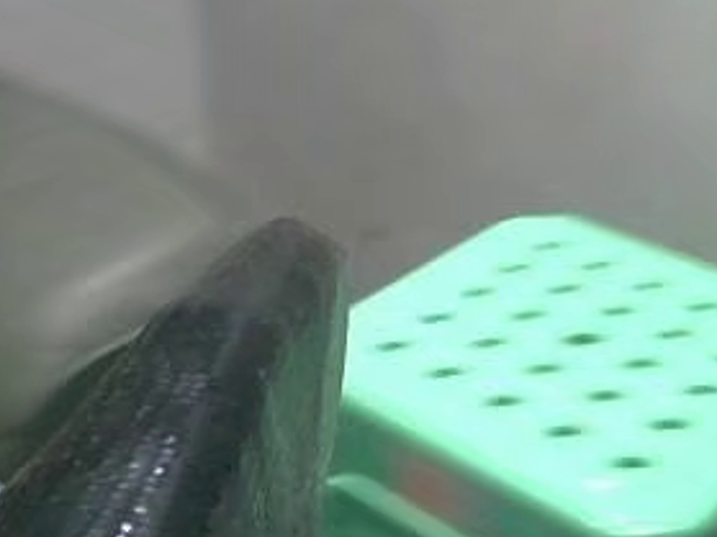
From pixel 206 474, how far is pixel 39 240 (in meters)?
0.782

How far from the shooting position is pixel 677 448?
514mm

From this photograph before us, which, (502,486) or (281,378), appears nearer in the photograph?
(281,378)

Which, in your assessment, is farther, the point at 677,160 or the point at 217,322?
the point at 677,160

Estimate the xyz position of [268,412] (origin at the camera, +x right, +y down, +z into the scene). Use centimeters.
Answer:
(-0.6, 1.0, 7.3)

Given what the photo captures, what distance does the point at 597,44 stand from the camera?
32.68 inches

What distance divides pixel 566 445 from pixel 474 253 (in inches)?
8.24

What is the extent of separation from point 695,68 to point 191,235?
0.400 meters

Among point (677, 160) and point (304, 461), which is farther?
point (677, 160)

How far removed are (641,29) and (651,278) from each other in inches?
9.32

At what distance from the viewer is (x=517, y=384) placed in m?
0.565

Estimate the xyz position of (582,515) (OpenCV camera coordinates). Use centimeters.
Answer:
(10.4, 11.4, 48.2)

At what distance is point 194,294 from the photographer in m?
0.084

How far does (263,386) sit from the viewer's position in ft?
0.236

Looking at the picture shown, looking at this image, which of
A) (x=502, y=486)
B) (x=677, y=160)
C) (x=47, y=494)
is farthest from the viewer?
(x=677, y=160)

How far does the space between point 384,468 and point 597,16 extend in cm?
44.4

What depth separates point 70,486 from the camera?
65 mm

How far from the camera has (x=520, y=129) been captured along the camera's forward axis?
946 mm

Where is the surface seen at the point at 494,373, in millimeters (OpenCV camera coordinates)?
(76, 57, 575)

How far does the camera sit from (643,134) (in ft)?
2.677

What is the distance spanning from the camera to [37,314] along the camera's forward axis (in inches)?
30.94

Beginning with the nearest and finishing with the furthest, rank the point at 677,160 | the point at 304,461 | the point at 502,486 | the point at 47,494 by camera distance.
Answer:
the point at 47,494, the point at 304,461, the point at 502,486, the point at 677,160

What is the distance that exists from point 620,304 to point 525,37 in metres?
0.355
